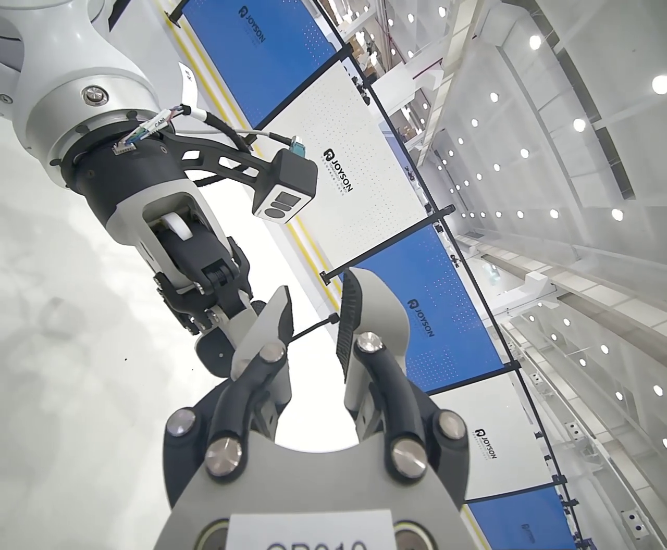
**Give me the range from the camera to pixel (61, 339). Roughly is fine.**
about 22cm

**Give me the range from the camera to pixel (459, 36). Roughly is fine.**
about 384cm

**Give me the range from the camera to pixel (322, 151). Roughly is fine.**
about 164cm

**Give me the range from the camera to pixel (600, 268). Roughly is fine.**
about 363cm

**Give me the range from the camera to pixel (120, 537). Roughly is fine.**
about 19cm

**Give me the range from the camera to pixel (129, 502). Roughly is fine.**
about 21cm

